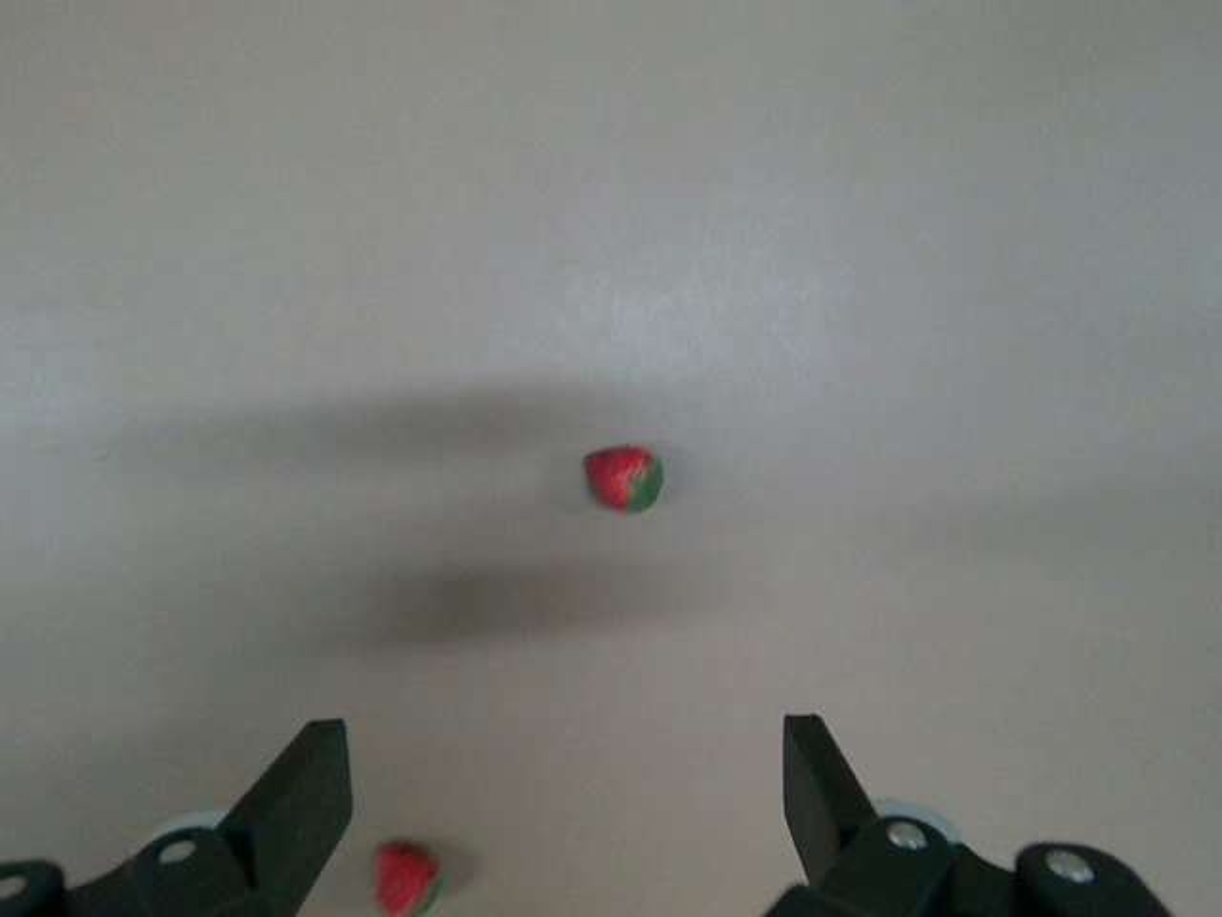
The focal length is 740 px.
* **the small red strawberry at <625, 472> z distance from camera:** 34 centimeters.
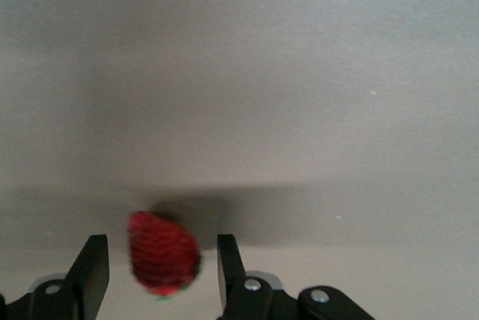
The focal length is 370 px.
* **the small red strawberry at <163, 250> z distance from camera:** 15 centimeters.
